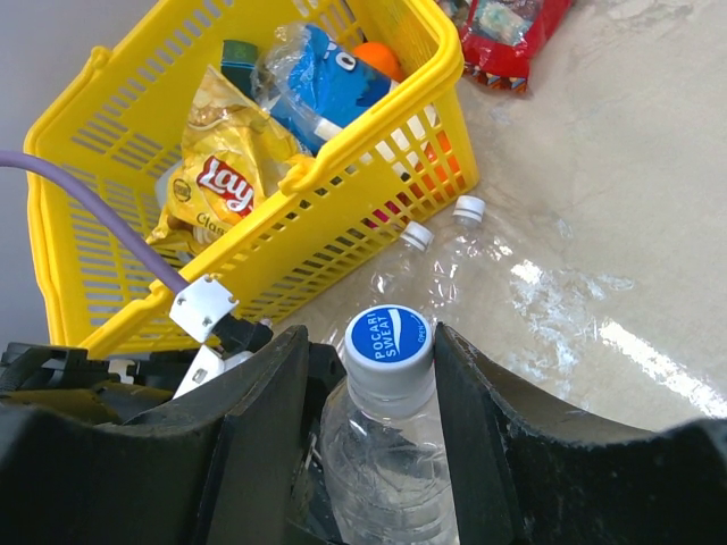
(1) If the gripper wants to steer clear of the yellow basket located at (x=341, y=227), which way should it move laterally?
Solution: right
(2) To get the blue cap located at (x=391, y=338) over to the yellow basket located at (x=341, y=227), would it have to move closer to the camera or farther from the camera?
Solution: farther
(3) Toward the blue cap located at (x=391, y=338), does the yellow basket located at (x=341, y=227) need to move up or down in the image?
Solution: down
